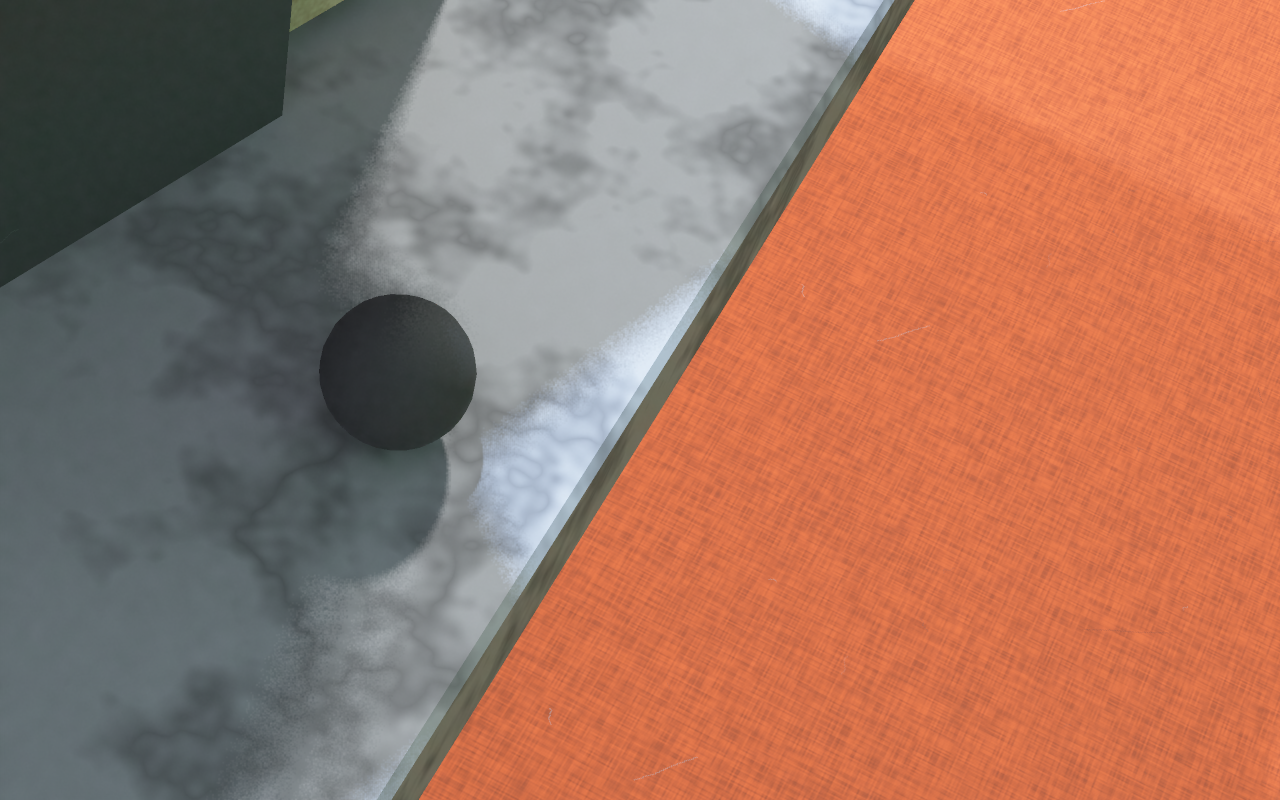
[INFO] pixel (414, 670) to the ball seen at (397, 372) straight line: 58 millimeters
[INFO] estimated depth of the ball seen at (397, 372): 480 millimeters
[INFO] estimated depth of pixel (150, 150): 522 millimeters
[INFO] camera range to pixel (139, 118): 511 millimeters
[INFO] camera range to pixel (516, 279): 537 millimeters
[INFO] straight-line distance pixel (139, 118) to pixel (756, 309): 905 millimeters
